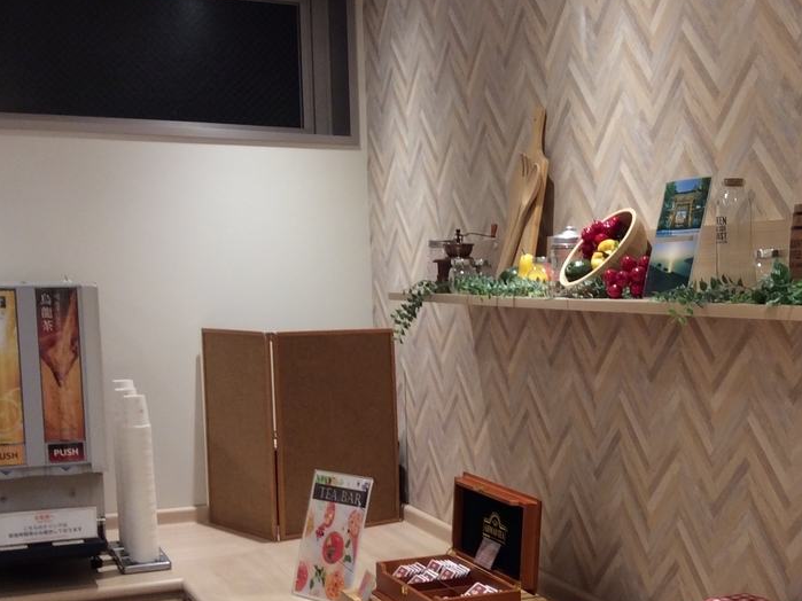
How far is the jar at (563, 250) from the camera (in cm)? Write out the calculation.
Edges: (578, 232), (551, 273)
Physical span ≈ 10.5 cm
Span in the image = sqrt((578 - 551)^2 + (273 - 232)^2) = 49 px
Focal length ≈ 1270 px
Depth = focal length * physical span / span in the image = 1270 * 10.5 / 49 = 272.1 cm
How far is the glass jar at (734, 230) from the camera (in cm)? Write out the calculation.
Edges: (733, 177), (735, 281)
Physical span ≈ 18.0 cm
Span in the image = sqrt((735 - 733)^2 + (281 - 177)^2) = 104 px
Depth = focal length * physical span / span in the image = 1270 * 18.0 / 104 = 219.8 cm
